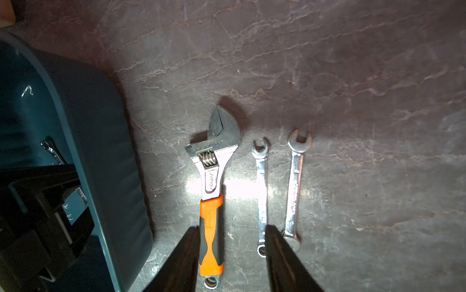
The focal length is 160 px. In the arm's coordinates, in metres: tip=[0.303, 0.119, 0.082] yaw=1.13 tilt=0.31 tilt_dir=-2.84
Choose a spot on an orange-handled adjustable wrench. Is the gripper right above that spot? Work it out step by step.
Orange-handled adjustable wrench: pixel (211, 177)
Where the gripper would land: (247, 180)
Offset right in the picture: about -0.034 m
Offset up in the picture: about 0.004 m
Picture right, in the arm's axes = (cos(yaw), sin(yaw)) = (cos(1.13), sin(1.13)) = (0.427, 0.904)
Picture up, in the arm's axes = (-sin(yaw), cos(yaw)) = (-0.904, 0.427)
Move = offset right * picture right + offset up * picture up = -0.034 * (0.427, 0.904) + 0.004 * (-0.904, 0.427) = (-0.018, -0.029) m
Goal = tip + move = (0.303, 0.119) + (-0.018, -0.029) = (0.285, 0.090) m
Length of the move = sqrt((-0.018)^2 + (-0.029)^2) = 0.034 m
Lined up (within 0.02 m)? 0.034 >= 0.02, so no
